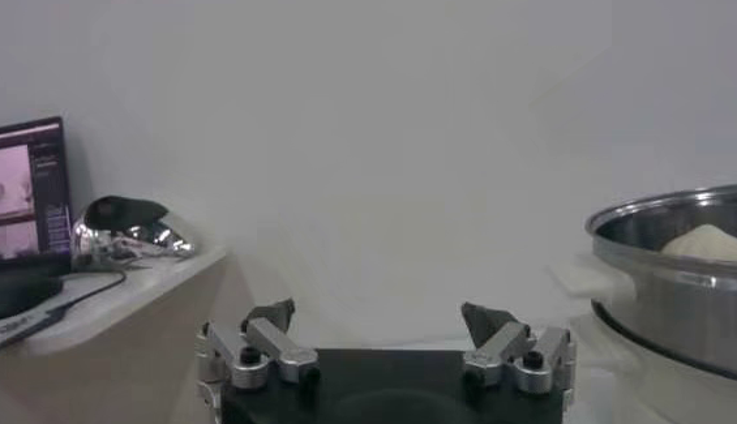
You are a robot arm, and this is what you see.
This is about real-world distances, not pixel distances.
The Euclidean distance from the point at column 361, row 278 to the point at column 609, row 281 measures 43.7 cm.
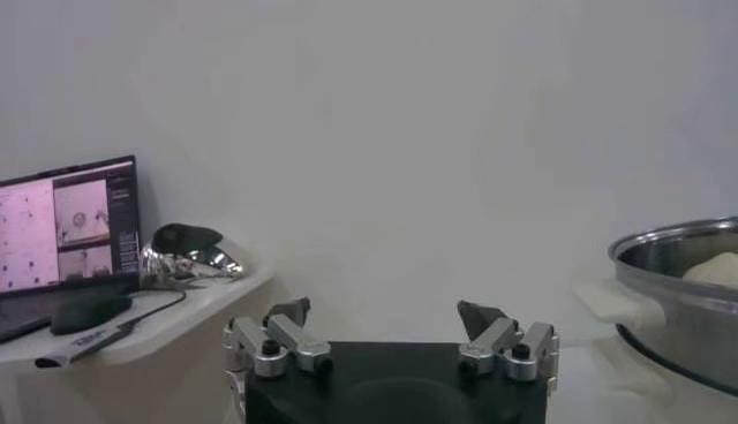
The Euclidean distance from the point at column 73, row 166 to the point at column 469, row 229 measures 80.9 cm.
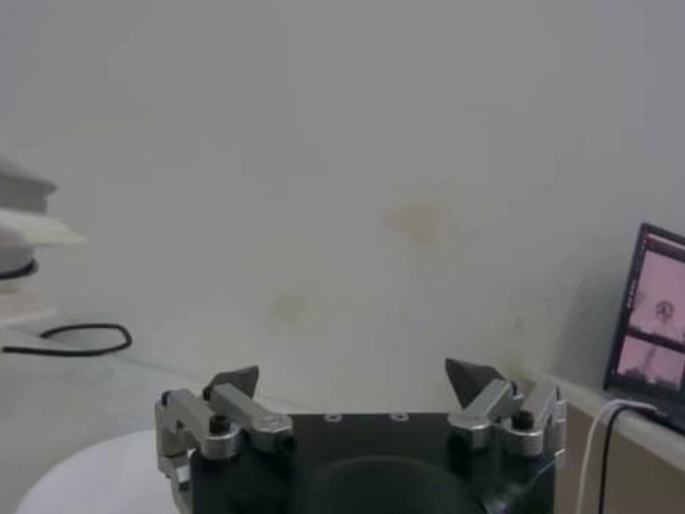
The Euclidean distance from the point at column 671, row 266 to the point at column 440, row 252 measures 34.8 cm.
